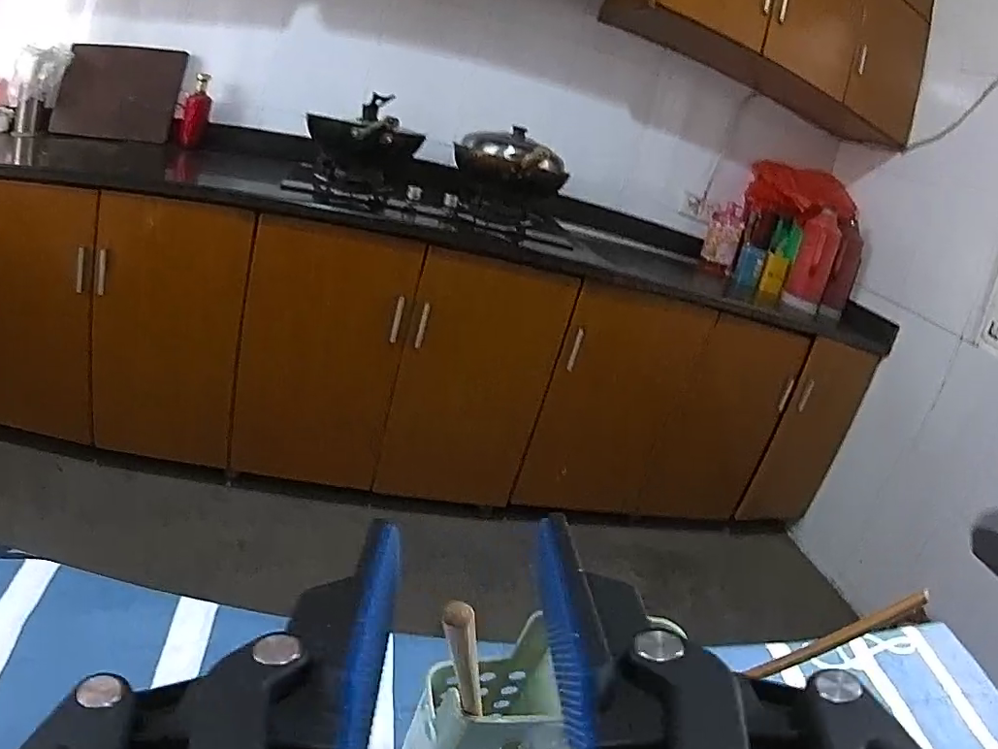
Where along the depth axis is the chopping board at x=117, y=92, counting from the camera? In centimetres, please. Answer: 139.4 centimetres
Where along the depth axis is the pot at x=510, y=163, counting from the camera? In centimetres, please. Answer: 142.1 centimetres
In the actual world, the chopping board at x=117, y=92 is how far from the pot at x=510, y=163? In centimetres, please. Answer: 118.1 centimetres
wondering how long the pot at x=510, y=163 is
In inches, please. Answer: 11.1 inches
